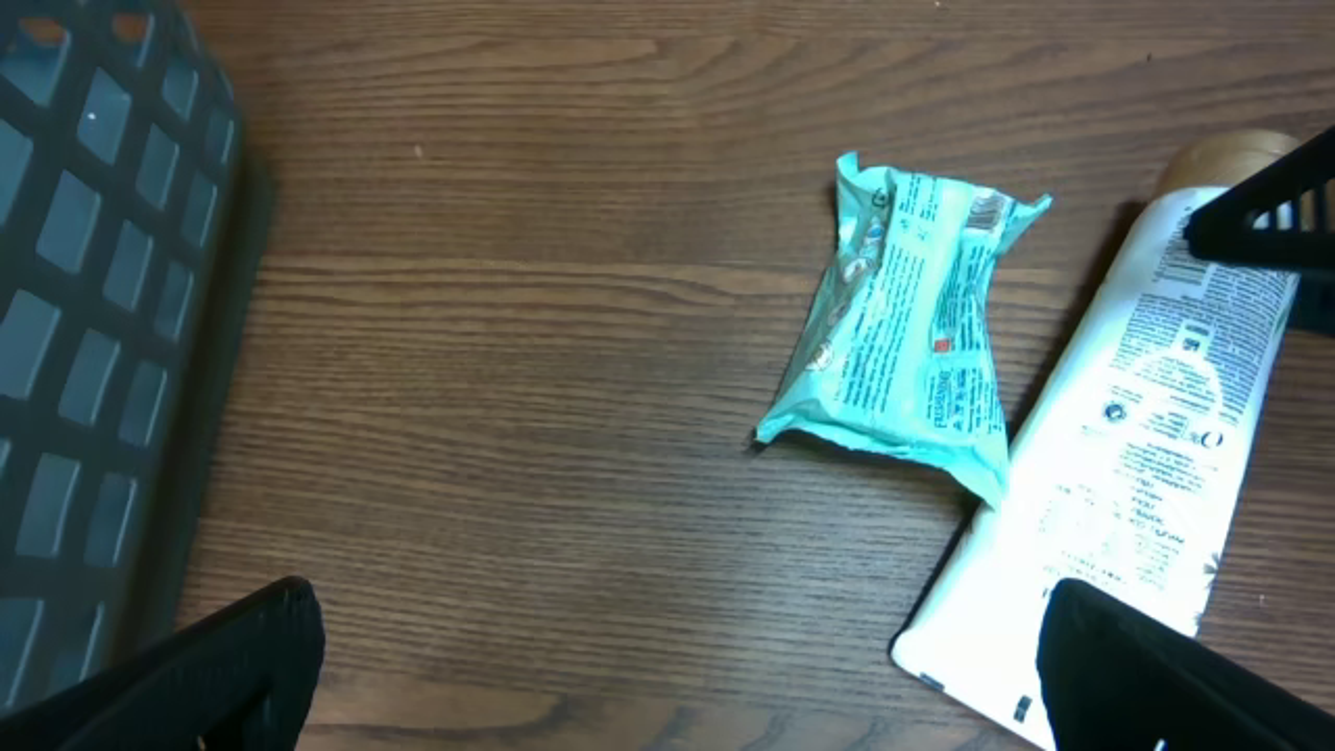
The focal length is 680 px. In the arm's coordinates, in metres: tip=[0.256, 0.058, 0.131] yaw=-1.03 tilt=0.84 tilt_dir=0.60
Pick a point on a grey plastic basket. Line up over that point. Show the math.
Grey plastic basket: at (122, 176)
Spot straight below the gripper: (693, 636)
Error right in the image ≈ -0.166 m
Error up in the image ≈ 0.124 m
Image right, in the arm's axes = (cos(yaw), sin(yaw)) = (cos(-1.03), sin(-1.03)) = (0.515, -0.857)
Image up, in the arm's axes = (-sin(yaw), cos(yaw)) = (0.857, 0.515)
Move = error right × image right + error up × image up = -0.166 × (0.515, -0.857) + 0.124 × (0.857, 0.515) = (0.021, 0.206) m
Goal = tip + move = (0.256, 0.058) + (0.021, 0.206) = (0.277, 0.264) m
Length of the move = √(0.021² + 0.206²) = 0.207 m
Lined up before moving (within 0.02 m)? 0.207 ≥ 0.02, so no
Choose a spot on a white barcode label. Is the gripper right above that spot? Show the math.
White barcode label: at (989, 207)
Spot straight below the gripper: (693, 636)
Error right in the image ≈ 0.108 m
Error up in the image ≈ 0.145 m
Image right, in the arm's axes = (cos(yaw), sin(yaw)) = (cos(-1.03), sin(-1.03)) = (0.515, -0.857)
Image up, in the arm's axes = (-sin(yaw), cos(yaw)) = (0.857, 0.515)
Move = error right × image right + error up × image up = 0.108 × (0.515, -0.857) + 0.145 × (0.857, 0.515) = (0.180, -0.018) m
Goal = tip + move = (0.256, 0.058) + (0.180, -0.018) = (0.436, 0.040) m
Length of the move = √(0.180² + (-0.018)²) = 0.181 m
Lined up (within 0.02 m)? 0.181 ≥ 0.02, so no
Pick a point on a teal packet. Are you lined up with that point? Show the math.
Teal packet: at (887, 389)
Spot straight below the gripper: (693, 636)
Error right in the image ≈ 0.064 m
Error up in the image ≈ 0.075 m
Image right, in the arm's axes = (cos(yaw), sin(yaw)) = (cos(-1.03), sin(-1.03)) = (0.515, -0.857)
Image up, in the arm's axes = (-sin(yaw), cos(yaw)) = (0.857, 0.515)
Move = error right × image right + error up × image up = 0.064 × (0.515, -0.857) + 0.075 × (0.857, 0.515) = (0.097, -0.016) m
Goal = tip + move = (0.256, 0.058) + (0.097, -0.016) = (0.353, 0.042) m
Length of the move = √(0.097² + (-0.016)²) = 0.098 m
Lined up (within 0.02 m)? 0.098 ≥ 0.02, so no
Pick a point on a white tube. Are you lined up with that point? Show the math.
White tube: at (1133, 441)
Spot straight below the gripper: (693, 636)
Error right in the image ≈ 0.137 m
Error up in the image ≈ 0.057 m
Image right, in the arm's axes = (cos(yaw), sin(yaw)) = (cos(-1.03), sin(-1.03)) = (0.515, -0.857)
Image up, in the arm's axes = (-sin(yaw), cos(yaw)) = (0.857, 0.515)
Move = error right × image right + error up × image up = 0.137 × (0.515, -0.857) + 0.057 × (0.857, 0.515) = (0.119, -0.088) m
Goal = tip + move = (0.256, 0.058) + (0.119, -0.088) = (0.375, -0.030) m
Length of the move = √(0.119² + (-0.088)²) = 0.148 m
Lined up (within 0.02 m)? 0.148 ≥ 0.02, so no
